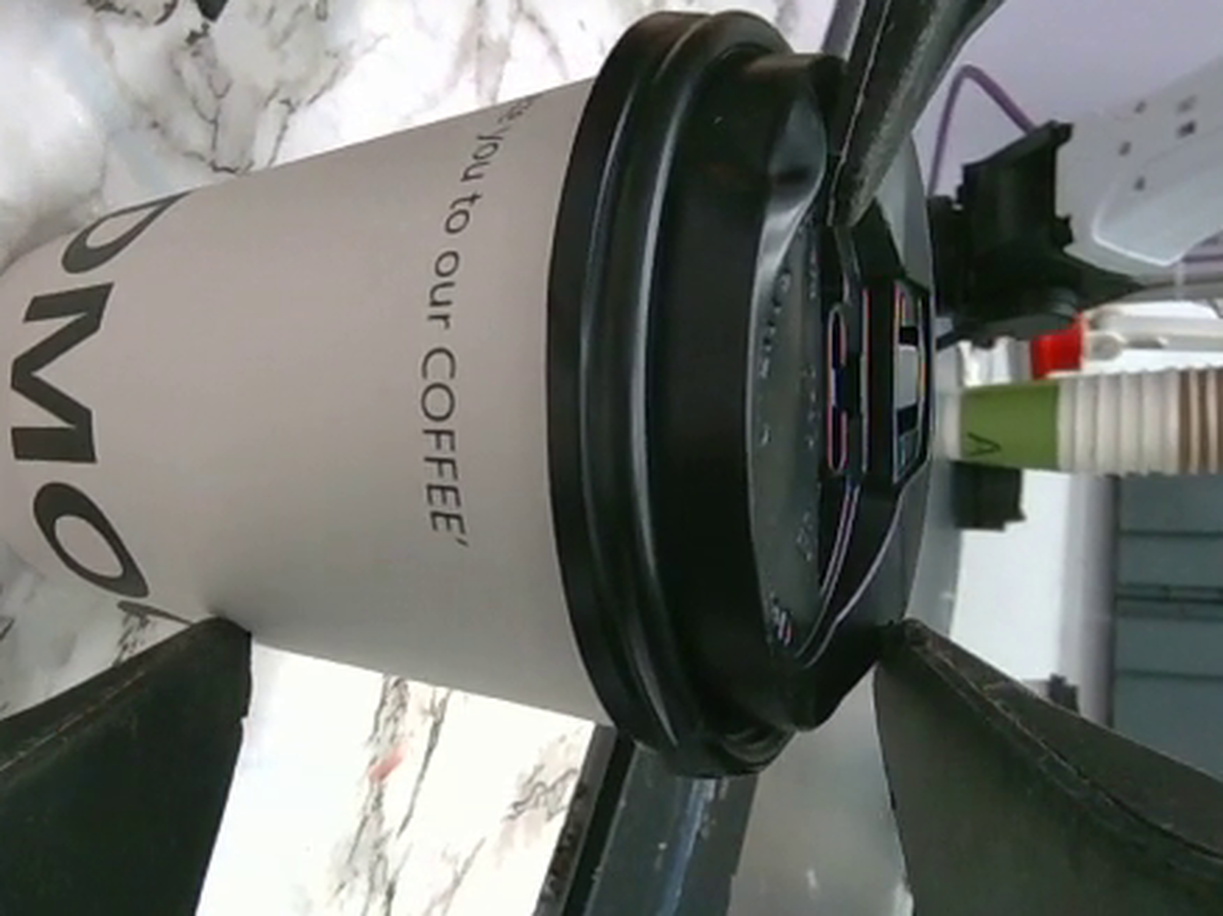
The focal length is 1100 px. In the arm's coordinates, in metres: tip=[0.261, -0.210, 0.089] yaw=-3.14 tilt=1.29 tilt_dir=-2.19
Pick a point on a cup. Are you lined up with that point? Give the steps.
Cup: at (459, 400)
Where the gripper would land, going straight down: (552, 648)
Gap right in the picture ~ -0.043 m
Gap up in the picture ~ 0.028 m
Picture right, in the arm's axes = (cos(yaw), sin(yaw)) = (cos(-3.14), sin(-3.14)) = (-1.000, -0.002)
Picture up, in the arm's axes = (-sin(yaw), cos(yaw)) = (0.002, -1.000)
Move = gap right * picture right + gap up * picture up = -0.043 * (-1.000, -0.002) + 0.028 * (0.002, -1.000) = (0.043, -0.028) m
Target = tip + move = (0.261, -0.210) + (0.043, -0.028) = (0.304, -0.238) m
Length of the move = sqrt(0.043**2 + (-0.028)**2) = 0.051 m
Lined up (within 0.02 m)? 0.051 >= 0.02, so no
